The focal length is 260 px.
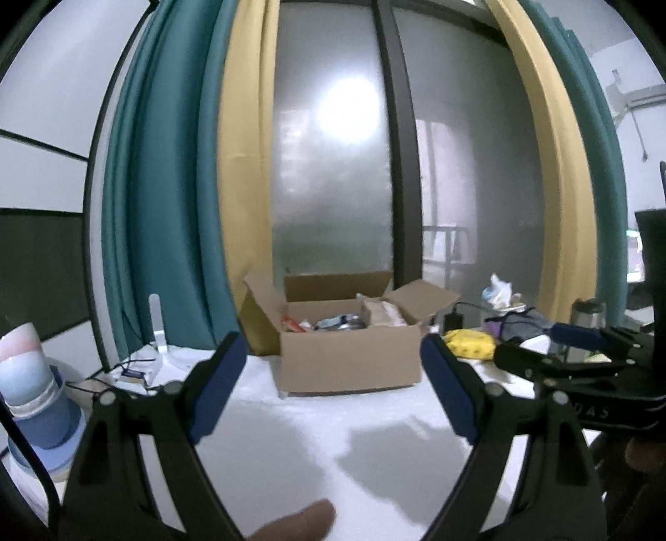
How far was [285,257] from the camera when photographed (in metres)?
0.714

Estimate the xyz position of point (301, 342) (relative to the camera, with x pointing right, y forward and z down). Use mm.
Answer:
(-53, 431, 130)

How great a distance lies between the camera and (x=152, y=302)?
1.603 feet

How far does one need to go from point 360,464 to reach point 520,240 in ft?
3.184

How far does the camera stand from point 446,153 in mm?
720

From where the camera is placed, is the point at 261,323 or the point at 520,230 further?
the point at 520,230

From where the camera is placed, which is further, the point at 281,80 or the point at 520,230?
the point at 520,230

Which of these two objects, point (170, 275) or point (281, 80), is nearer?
point (170, 275)

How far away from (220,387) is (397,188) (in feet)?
2.380

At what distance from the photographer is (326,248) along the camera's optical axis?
2.396 feet

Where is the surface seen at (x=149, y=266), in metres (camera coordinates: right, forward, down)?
(-0.467, 0.532, -0.006)

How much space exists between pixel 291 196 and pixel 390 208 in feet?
0.976

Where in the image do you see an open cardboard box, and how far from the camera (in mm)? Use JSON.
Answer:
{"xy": [350, 358], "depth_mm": 436}

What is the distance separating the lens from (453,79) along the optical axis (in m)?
0.690

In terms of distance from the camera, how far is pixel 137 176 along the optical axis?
471 mm

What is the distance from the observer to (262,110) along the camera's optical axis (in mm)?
516

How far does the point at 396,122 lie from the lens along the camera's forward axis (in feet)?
2.183

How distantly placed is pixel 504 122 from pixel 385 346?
3.318 ft
